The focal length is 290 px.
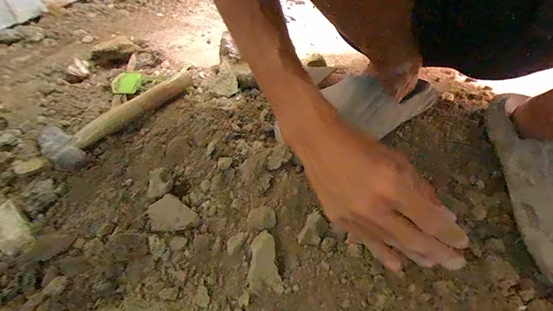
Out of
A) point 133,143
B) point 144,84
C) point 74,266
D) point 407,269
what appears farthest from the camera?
point 144,84

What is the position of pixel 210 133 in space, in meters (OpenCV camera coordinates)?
(-0.094, -0.032, 0.410)

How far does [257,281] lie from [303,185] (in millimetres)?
123

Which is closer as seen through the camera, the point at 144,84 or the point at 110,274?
the point at 110,274

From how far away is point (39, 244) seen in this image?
340 mm

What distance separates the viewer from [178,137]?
0.414 meters

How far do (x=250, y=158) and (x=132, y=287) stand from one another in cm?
20.1

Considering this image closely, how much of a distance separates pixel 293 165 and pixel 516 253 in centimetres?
25.7

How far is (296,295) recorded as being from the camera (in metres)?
0.300

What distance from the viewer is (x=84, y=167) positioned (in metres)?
0.380

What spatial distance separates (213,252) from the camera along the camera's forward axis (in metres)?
0.333

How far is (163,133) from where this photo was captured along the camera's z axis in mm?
422

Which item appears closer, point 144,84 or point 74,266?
point 74,266

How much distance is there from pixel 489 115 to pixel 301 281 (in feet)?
1.227

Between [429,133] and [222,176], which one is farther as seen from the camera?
[429,133]

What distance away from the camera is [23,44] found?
0.643 meters

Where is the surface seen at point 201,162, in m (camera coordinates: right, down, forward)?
(-0.100, 0.009, 0.384)

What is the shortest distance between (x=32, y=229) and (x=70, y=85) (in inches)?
10.36

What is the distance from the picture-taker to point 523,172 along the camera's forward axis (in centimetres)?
34.0

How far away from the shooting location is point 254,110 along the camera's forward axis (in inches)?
18.89

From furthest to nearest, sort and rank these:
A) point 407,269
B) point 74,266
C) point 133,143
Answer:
point 133,143
point 74,266
point 407,269

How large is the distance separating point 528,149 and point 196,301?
0.426 meters

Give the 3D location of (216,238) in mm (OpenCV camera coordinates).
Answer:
(-69, 97, 336)
